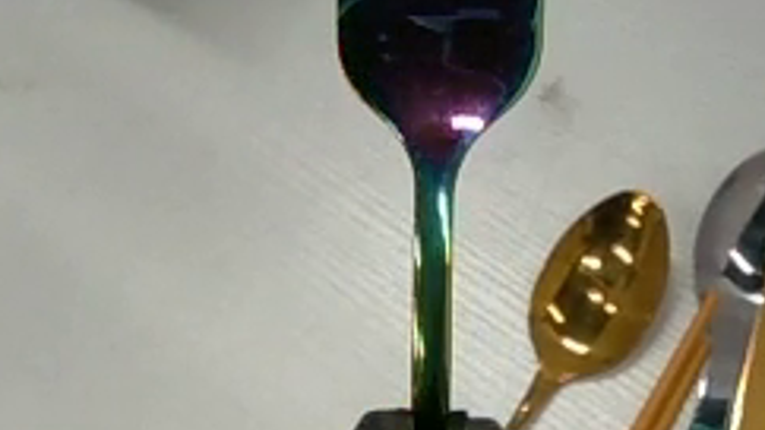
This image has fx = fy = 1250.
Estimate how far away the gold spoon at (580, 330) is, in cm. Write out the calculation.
Actual span ≈ 8.0 cm
Edges: (542, 407), (646, 198)
Span in pixels = √((646 − 542)² + (407 − 198)²) = 233 px
Distance = focal length × actual span / span in pixels = 1250 × 8.0 / 233 = 42.9 cm
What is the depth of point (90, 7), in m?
0.533
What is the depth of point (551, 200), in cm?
45.6
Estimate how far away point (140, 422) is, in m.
0.454
